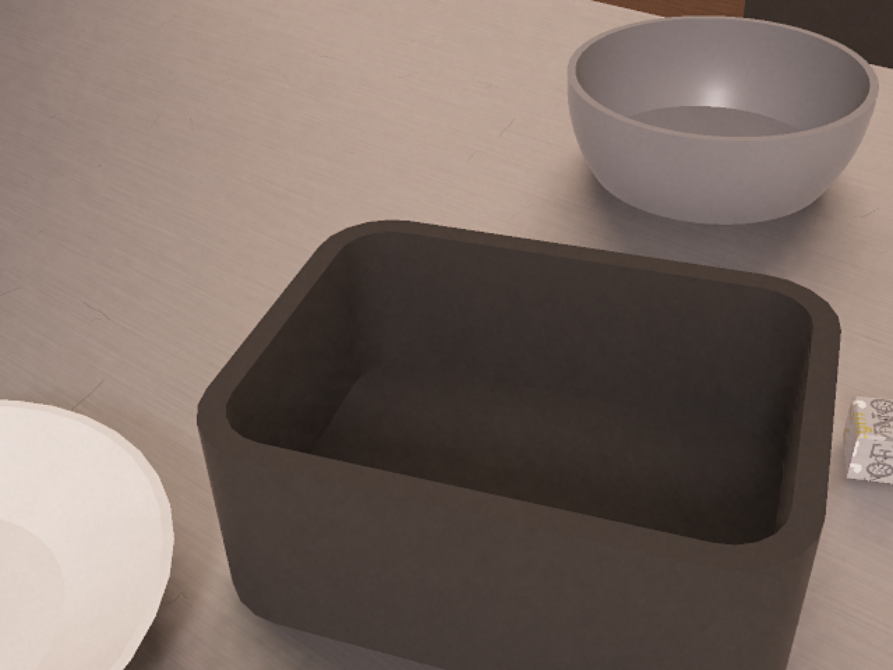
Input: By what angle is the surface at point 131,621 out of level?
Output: 31 degrees
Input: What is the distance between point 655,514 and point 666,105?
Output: 28.0cm
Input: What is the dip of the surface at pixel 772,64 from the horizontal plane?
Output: 79 degrees
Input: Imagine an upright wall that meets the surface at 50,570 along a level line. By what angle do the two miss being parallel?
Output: 90 degrees
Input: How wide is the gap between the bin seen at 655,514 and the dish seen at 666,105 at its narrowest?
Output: 11.3cm
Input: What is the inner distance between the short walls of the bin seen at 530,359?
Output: 14.1cm
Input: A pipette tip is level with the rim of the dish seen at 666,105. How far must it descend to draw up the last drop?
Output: 4.1cm
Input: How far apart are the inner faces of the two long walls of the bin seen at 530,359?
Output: 10.2cm
